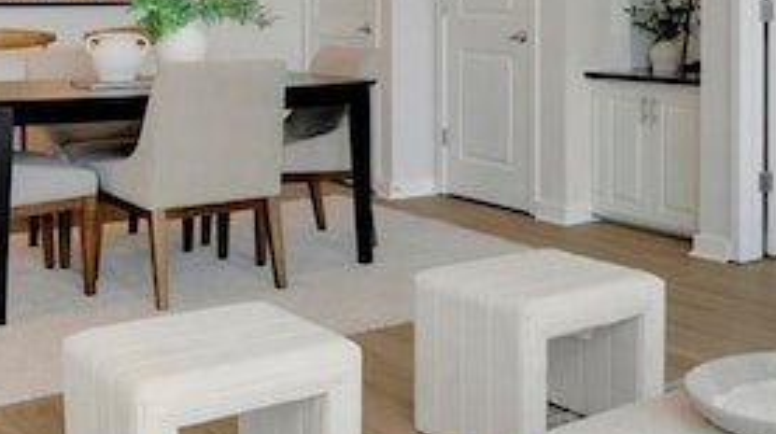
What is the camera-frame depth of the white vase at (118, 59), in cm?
465.6
